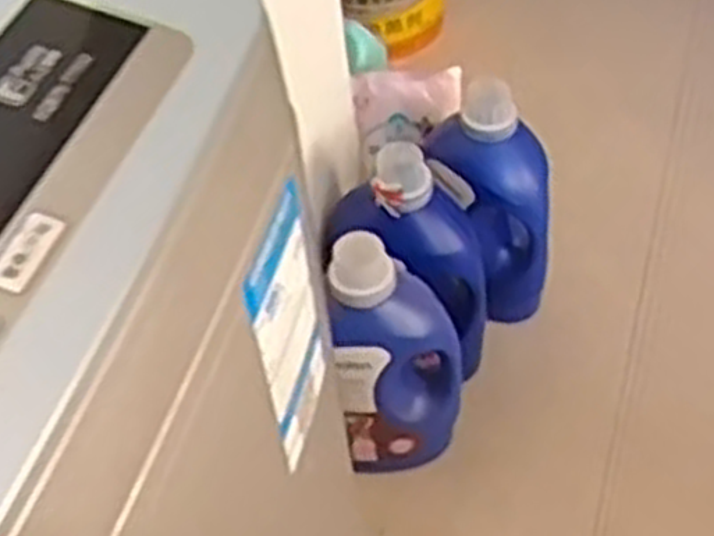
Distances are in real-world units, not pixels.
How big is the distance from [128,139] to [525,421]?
3.265 ft

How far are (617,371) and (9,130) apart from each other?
3.530 ft

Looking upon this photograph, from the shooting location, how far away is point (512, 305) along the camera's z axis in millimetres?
1335

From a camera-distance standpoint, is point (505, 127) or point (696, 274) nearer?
point (505, 127)

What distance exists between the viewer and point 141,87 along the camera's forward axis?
0.388 m

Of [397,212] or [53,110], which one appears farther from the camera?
[397,212]

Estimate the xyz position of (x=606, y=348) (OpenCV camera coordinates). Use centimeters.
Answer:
(30.9, 10.1, 135.6)

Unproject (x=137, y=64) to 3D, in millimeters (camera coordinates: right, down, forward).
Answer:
(-76, -71, 392)

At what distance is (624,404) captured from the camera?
4.308ft

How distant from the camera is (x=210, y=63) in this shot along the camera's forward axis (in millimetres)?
400

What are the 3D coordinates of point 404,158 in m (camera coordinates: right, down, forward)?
(0.049, -0.112, 1.125)

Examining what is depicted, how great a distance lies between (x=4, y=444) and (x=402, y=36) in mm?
1474

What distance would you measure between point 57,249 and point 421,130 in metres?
1.023

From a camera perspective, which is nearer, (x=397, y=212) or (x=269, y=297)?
(x=269, y=297)

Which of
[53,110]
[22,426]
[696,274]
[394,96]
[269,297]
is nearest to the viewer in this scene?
[22,426]

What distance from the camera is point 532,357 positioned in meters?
1.352

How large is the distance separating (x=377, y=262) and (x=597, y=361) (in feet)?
1.399

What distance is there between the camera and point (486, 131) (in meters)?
1.179

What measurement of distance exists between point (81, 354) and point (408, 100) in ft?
3.411

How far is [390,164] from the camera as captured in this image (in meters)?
1.129

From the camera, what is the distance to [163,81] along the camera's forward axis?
1.279 feet

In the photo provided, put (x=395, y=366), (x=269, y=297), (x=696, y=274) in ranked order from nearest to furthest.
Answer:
1. (x=269, y=297)
2. (x=395, y=366)
3. (x=696, y=274)

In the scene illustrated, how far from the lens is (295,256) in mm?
488
